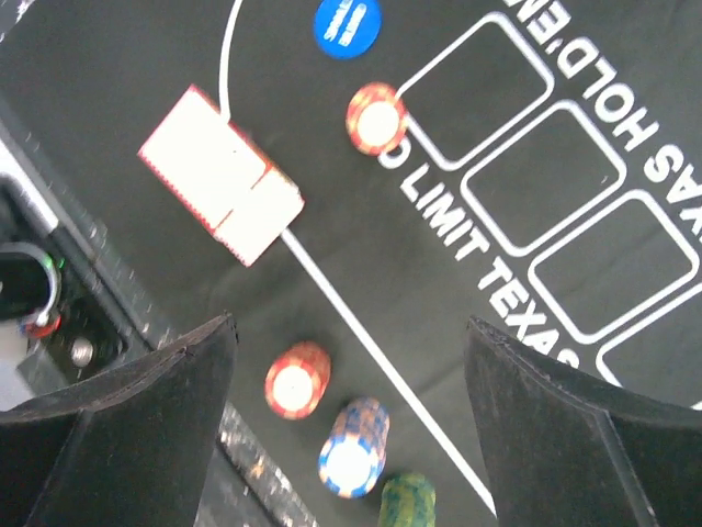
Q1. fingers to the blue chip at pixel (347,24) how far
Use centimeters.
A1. 25.8

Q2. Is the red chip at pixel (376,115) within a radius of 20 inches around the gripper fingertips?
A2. yes

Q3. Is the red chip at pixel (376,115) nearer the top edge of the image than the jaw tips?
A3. yes

